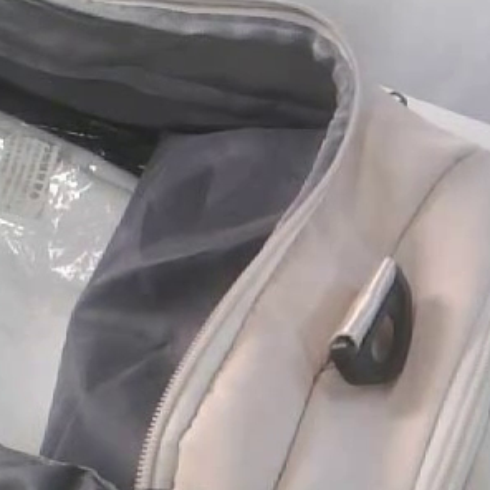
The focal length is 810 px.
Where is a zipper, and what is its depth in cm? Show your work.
Pixel: (475, 383)
Edges: (423, 465), (465, 479)
Size in the image = sqrt((465 - 423)^2 + (479 - 465)^2) = 44 px
Physical size ≈ 1.3 cm
Distance = focal length * physical size / size in the image = 810 * 1.3 / 44 = 23.9 cm
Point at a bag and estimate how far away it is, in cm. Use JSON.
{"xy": [24, 254], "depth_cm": 46.0}
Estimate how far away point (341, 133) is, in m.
0.308
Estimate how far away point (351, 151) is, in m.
0.307
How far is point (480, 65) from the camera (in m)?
0.726
